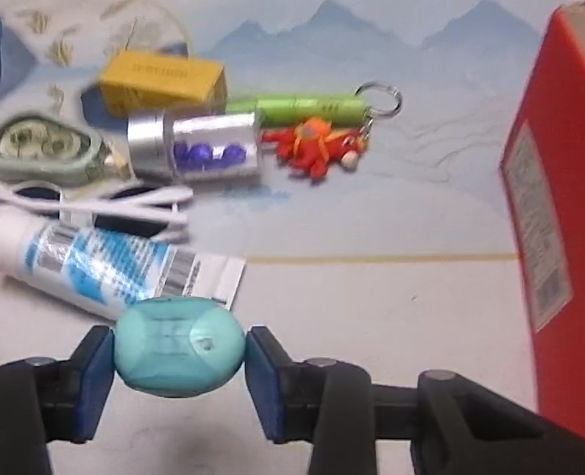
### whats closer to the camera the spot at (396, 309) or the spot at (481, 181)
the spot at (396, 309)

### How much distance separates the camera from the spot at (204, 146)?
approx. 282 mm

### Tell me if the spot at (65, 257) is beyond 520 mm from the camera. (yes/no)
no

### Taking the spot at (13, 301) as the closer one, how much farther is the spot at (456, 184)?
approx. 46 mm

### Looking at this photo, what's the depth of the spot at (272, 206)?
approx. 291 mm

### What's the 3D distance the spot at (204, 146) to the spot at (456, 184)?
approx. 142 mm

